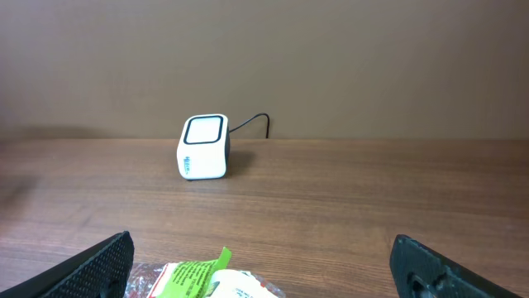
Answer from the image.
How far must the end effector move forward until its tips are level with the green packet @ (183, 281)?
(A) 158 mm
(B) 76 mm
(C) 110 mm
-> (C) 110 mm
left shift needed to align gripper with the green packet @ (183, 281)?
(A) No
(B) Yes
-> (B) Yes
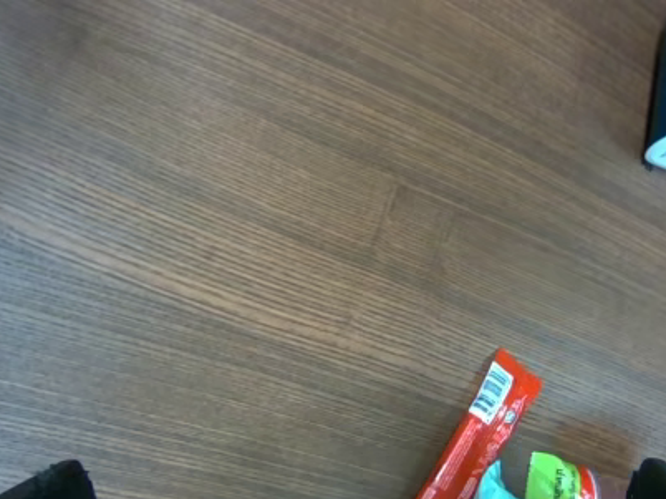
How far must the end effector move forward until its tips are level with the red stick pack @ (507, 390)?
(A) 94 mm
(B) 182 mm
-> (B) 182 mm
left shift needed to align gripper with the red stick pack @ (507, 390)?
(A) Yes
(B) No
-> (B) No
